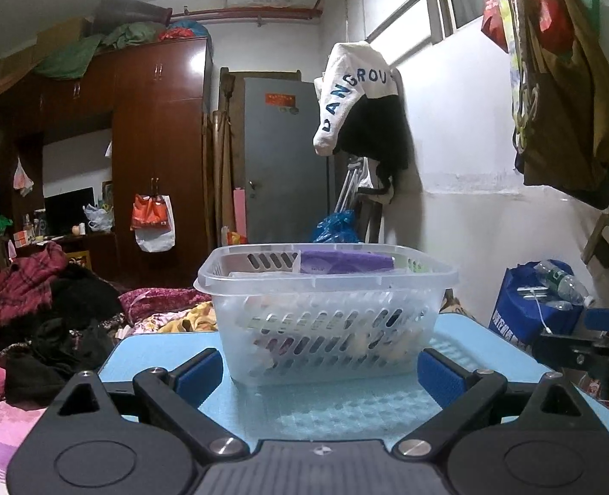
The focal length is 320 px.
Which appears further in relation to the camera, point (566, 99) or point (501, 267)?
point (501, 267)

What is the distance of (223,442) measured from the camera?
6.0 centimetres

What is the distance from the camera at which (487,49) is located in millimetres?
815

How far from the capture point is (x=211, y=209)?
2.504 m

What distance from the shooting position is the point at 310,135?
8.889ft

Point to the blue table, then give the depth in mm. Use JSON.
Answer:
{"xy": [341, 408], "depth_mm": 284}

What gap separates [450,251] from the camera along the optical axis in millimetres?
1146

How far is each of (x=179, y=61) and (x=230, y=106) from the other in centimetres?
70.2

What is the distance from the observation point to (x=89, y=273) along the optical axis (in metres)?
1.204

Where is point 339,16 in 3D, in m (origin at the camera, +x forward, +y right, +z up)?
(2.134, 0.254, 1.938)

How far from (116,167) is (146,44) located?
1065 millimetres

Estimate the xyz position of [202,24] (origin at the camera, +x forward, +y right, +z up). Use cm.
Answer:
(251.5, -103.3, 226.5)

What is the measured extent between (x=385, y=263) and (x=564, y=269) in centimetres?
62.0

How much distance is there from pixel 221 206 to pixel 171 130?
30.71 inches

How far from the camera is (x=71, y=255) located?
2114 mm

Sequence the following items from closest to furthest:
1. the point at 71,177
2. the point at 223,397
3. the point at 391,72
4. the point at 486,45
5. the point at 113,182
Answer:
the point at 223,397, the point at 486,45, the point at 391,72, the point at 113,182, the point at 71,177

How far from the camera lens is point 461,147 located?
3.429ft

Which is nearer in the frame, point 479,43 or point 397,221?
point 479,43

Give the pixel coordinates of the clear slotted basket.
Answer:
[326,318]
